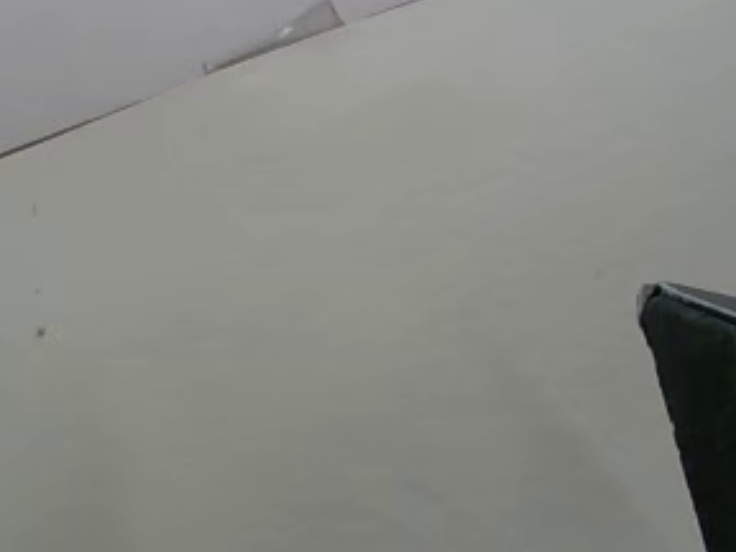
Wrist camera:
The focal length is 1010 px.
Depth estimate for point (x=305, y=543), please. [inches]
~5.9in

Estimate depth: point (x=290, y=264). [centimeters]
~18.8cm

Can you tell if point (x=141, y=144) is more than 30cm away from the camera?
no

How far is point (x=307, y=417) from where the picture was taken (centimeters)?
~16.4cm

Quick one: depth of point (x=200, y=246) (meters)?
~0.192m

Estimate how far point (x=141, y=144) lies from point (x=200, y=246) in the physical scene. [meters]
~0.035m

